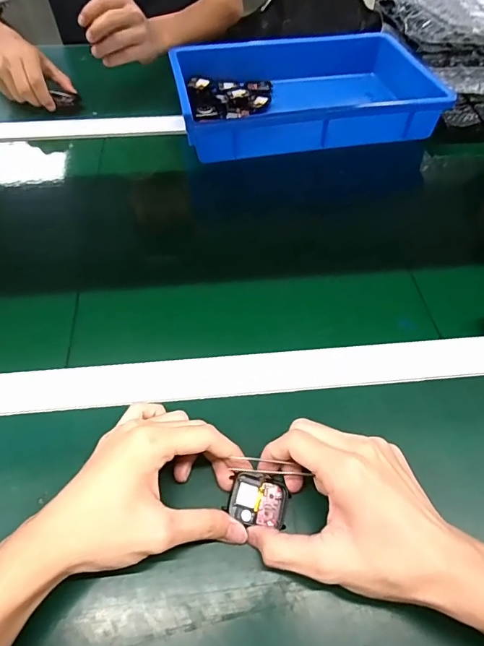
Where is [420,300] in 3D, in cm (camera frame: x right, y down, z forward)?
(19.1, -2.4, 45.6)

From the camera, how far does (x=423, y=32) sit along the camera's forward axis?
0.698m

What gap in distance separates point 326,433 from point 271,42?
677mm

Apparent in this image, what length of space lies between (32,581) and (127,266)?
1280 millimetres

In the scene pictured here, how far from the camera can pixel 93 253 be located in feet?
4.618

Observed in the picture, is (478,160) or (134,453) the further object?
(478,160)

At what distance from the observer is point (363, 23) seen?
0.768 meters

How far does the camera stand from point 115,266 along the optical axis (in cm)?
144.4

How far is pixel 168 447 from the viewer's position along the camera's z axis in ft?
0.960

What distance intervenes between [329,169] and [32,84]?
500 millimetres

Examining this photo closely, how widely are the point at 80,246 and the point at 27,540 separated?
49.46 inches

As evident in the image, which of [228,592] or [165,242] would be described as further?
[165,242]

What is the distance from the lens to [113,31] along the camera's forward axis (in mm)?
603

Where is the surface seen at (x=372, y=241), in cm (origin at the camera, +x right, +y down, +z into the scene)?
(25.2, -15.7, 82.0)

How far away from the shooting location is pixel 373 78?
742mm

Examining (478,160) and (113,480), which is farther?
(478,160)

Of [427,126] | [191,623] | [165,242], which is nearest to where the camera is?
[191,623]

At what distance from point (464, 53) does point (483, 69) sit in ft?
0.153

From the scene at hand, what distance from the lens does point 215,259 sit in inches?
38.47

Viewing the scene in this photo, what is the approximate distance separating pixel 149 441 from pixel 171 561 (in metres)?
0.095

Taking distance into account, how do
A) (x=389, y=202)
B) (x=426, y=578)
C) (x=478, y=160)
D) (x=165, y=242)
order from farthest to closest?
1. (x=165, y=242)
2. (x=389, y=202)
3. (x=478, y=160)
4. (x=426, y=578)

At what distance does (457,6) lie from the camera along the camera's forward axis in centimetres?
67.2

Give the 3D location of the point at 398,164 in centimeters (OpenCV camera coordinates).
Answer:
(25.9, -26.3, 70.4)
